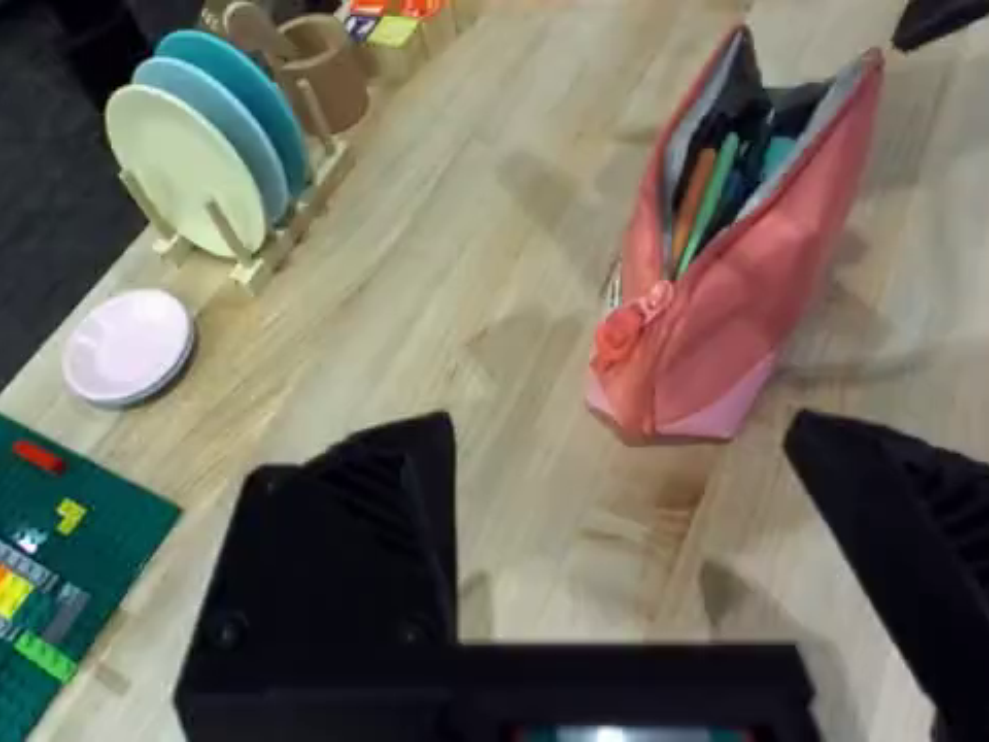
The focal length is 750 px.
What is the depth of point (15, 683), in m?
0.366
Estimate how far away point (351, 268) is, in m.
0.474
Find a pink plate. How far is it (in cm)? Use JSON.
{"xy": [130, 343], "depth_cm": 45.9}
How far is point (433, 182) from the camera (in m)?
0.501
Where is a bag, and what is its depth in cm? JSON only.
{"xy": [697, 326], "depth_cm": 32.5}
